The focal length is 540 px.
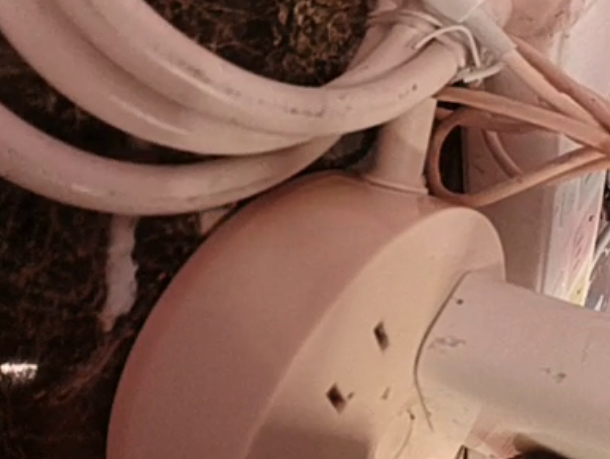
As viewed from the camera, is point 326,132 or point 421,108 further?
point 421,108

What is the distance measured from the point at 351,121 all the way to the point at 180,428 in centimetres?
5.1

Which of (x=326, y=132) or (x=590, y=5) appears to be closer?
(x=326, y=132)

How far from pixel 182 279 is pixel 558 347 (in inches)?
2.57

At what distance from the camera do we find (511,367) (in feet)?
0.29

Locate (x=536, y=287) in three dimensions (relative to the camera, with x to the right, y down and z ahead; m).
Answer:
(0.074, 0.019, 0.162)

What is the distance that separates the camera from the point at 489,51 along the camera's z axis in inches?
3.53

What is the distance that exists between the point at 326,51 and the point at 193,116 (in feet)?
0.14

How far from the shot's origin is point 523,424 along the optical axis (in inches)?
3.45

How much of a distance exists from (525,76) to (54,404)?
0.10 meters

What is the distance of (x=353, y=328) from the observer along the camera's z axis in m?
0.08

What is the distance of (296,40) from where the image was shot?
0.09 m

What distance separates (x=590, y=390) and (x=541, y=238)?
7.6 cm

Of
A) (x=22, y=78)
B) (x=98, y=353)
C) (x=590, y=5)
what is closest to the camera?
(x=22, y=78)

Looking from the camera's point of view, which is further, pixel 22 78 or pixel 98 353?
pixel 98 353

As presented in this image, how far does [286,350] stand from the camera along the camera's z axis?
0.234 feet

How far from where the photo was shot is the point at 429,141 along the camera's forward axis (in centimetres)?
11.1

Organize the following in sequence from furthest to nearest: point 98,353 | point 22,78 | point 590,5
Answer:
1. point 590,5
2. point 98,353
3. point 22,78

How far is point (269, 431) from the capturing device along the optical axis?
7.0cm

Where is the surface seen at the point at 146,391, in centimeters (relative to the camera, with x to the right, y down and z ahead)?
(-2.4, 2.5, 7.8)

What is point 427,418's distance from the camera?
11.0 centimetres

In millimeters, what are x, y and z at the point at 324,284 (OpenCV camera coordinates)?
(3, 8, 76)

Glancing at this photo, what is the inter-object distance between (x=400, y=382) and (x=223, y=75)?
6.3 centimetres
